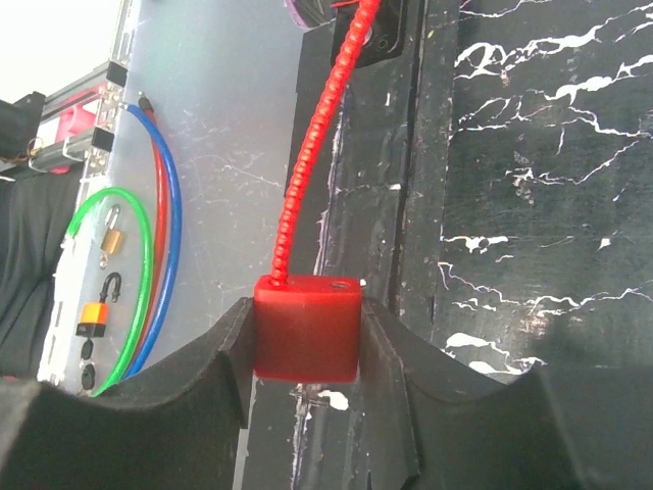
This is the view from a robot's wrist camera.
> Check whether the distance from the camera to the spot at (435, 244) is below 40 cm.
yes
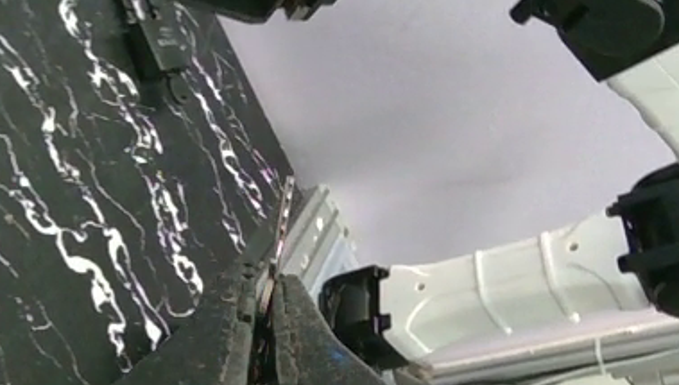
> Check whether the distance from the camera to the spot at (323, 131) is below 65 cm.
no
